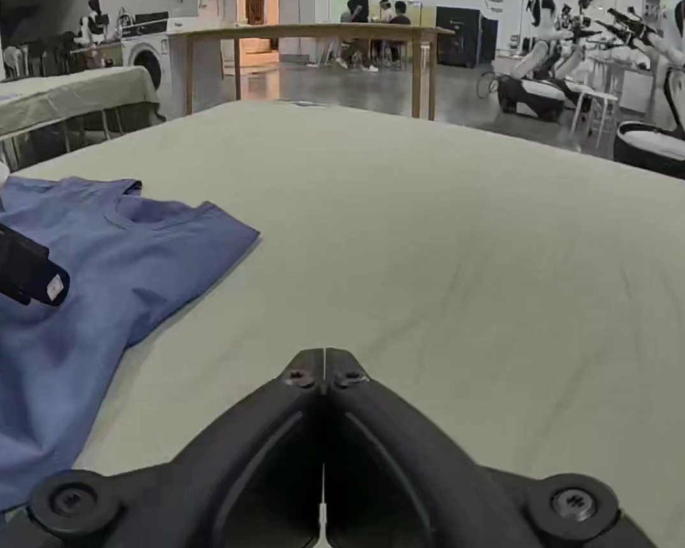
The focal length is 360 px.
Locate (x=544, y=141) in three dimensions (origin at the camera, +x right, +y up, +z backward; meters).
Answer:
(1.641, 0.988, -2.500)

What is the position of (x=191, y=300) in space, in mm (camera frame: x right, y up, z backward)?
(-140, -28, -323)

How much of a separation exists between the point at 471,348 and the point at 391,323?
7.1 centimetres

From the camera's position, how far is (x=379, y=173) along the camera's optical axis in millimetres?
603

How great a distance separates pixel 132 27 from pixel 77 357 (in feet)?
9.32

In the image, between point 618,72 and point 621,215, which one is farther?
point 618,72

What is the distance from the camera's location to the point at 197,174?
57.7 centimetres

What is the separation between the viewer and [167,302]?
0.31 metres

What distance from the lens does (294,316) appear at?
1.039 feet

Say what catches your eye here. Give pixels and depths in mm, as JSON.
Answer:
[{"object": "shirt", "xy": [109, 259], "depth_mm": 333}]

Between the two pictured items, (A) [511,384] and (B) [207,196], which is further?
(B) [207,196]

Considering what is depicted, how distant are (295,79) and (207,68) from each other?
3.06 meters

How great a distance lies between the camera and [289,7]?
18.493 ft

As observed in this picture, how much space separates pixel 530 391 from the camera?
250 millimetres

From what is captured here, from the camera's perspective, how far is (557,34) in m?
2.49

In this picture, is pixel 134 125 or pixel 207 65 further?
pixel 207 65

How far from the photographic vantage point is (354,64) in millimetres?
5880

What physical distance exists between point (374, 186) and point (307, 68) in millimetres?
6454
